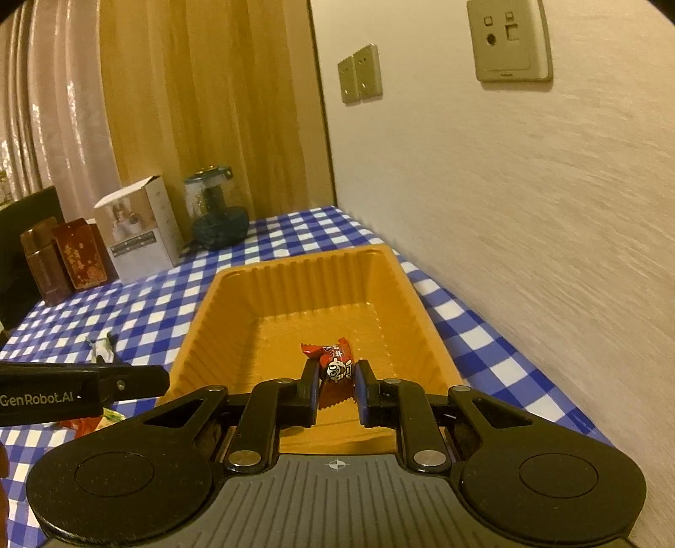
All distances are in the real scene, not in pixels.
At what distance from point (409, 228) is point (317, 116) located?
408 millimetres

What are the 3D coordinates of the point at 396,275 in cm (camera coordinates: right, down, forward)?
(5.9, -1.5, 30.7)

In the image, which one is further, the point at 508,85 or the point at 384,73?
the point at 384,73

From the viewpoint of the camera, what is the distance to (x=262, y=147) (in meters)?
0.66

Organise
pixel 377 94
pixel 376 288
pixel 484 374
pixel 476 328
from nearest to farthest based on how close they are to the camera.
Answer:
1. pixel 484 374
2. pixel 476 328
3. pixel 376 288
4. pixel 377 94

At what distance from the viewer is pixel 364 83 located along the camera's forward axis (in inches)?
16.53

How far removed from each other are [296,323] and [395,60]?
14.39 inches

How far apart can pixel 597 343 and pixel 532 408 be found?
7.7cm

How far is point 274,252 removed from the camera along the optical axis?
56.7cm

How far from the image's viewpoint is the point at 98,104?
1.01 meters

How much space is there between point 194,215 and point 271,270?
0.31m

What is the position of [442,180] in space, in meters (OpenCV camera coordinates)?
(0.123, -0.127, 0.333)

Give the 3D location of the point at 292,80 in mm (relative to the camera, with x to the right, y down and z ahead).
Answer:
(-100, -479, 599)

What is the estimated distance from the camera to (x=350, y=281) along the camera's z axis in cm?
37.8

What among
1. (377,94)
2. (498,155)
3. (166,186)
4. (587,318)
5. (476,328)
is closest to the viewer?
(587,318)

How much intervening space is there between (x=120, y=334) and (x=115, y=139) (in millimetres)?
464

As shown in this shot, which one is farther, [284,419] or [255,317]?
[255,317]

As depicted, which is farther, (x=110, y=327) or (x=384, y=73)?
(x=110, y=327)

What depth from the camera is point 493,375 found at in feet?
0.83

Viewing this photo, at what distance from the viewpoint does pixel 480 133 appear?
24.7 cm

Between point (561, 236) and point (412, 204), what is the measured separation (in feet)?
0.81

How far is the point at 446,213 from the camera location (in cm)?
34.6

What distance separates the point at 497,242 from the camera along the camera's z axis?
0.897 ft
